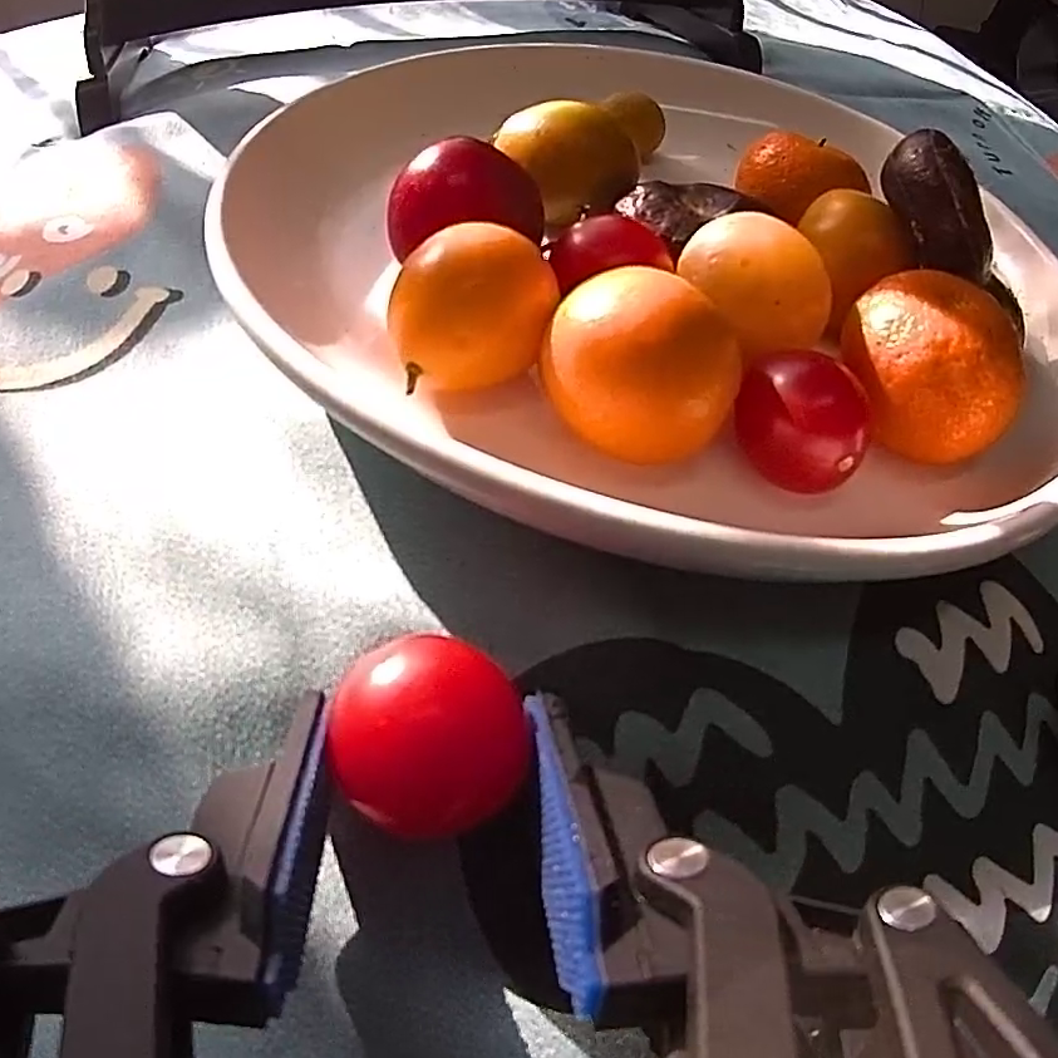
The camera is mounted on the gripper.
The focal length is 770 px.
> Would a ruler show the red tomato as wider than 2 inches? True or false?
False.
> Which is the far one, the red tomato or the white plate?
The white plate.
